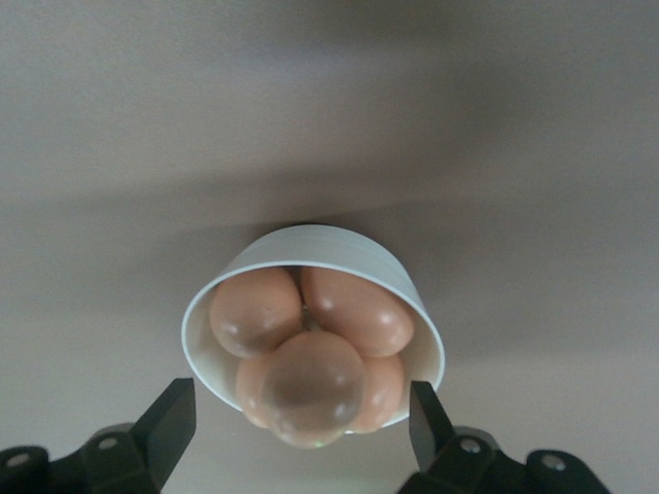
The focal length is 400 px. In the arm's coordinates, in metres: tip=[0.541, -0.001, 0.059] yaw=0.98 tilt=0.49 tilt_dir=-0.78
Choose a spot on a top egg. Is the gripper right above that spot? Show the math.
Top egg: at (312, 383)
Going straight down, the gripper lands at: (305, 393)
Offset right in the picture ≈ 0.004 m
Offset up in the picture ≈ 0.012 m
Picture right, in the arm's axes = (cos(yaw), sin(yaw)) = (cos(0.98), sin(0.98)) = (0.557, 0.830)
Picture up, in the arm's axes = (-sin(yaw), cos(yaw)) = (-0.830, 0.557)
Move = offset right × picture right + offset up × picture up = 0.004 × (0.557, 0.830) + 0.012 × (-0.830, 0.557) = (-0.008, 0.010) m
New position = tip + move = (0.541, -0.001) + (-0.008, 0.010) = (0.533, 0.009) m
Distance to move = √((-0.008)² + 0.010²) = 0.013 m
Lined up (within 0.02 m)? 0.013 < 0.02, so yes
